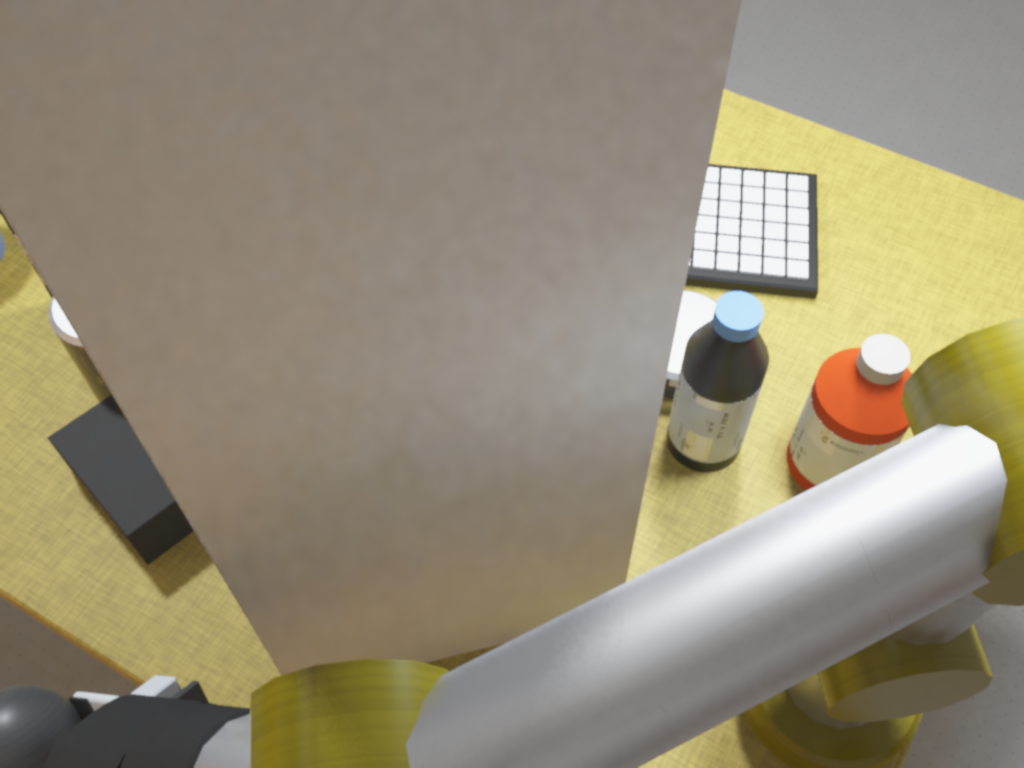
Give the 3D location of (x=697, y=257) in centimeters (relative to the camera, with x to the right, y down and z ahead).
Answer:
(15.2, -10.4, 88.9)

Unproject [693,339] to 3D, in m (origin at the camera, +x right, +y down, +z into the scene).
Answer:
(0.120, -0.029, 0.717)

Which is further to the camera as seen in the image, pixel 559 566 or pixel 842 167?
pixel 842 167

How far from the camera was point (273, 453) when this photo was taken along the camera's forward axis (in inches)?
18.23

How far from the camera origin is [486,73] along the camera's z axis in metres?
0.32

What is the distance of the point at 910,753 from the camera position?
52.38 inches

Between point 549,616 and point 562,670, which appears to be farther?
point 549,616

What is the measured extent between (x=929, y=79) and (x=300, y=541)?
5.878ft

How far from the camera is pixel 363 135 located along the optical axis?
12.92 inches

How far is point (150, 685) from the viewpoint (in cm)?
57.9

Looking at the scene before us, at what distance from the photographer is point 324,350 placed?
1.352ft

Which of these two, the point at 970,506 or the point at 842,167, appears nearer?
the point at 970,506

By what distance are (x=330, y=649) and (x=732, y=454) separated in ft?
1.04

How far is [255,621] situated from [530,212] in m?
0.33

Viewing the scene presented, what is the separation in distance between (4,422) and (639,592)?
603mm

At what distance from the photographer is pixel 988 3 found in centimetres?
208.6

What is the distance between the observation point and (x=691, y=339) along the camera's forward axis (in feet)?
2.36
